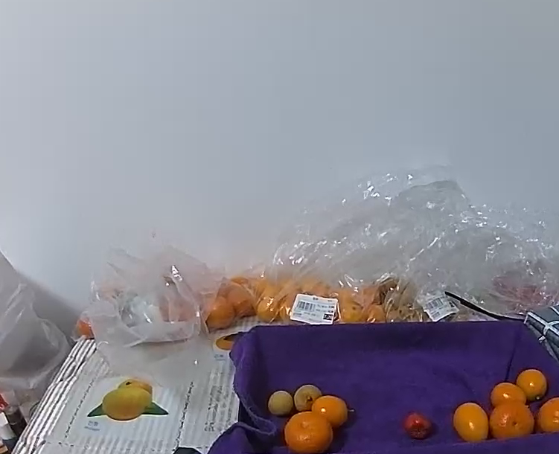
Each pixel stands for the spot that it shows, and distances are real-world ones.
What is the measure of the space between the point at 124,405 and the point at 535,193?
638 mm

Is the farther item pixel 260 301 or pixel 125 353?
pixel 260 301

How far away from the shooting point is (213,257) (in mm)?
672

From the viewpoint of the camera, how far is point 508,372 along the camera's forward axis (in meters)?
0.438

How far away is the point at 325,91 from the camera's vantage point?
60.7 cm

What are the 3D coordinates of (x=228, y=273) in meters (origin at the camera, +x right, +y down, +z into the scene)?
(-0.076, 0.066, 0.671)

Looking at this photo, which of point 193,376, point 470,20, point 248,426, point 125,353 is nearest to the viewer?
point 248,426

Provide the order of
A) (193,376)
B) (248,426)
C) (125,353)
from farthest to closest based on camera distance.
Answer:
(125,353) > (193,376) > (248,426)

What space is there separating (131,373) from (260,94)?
388 millimetres

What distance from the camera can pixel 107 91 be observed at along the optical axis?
2.001ft

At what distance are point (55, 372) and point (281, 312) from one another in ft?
1.189

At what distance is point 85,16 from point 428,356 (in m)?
0.659

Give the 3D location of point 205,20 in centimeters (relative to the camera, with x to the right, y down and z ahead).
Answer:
(-11.3, -28.6, 58.3)

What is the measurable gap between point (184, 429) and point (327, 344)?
0.186m

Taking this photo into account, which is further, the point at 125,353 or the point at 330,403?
the point at 125,353

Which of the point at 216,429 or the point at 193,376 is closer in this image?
the point at 216,429

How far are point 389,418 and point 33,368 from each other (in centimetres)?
51.0

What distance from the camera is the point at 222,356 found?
0.519 m

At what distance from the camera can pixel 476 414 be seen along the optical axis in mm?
351

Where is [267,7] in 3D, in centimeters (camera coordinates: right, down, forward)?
(-3.0, -30.1, 57.7)

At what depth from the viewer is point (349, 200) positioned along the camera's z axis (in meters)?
0.636

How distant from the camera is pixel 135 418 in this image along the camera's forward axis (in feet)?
1.364

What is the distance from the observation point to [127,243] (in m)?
0.670
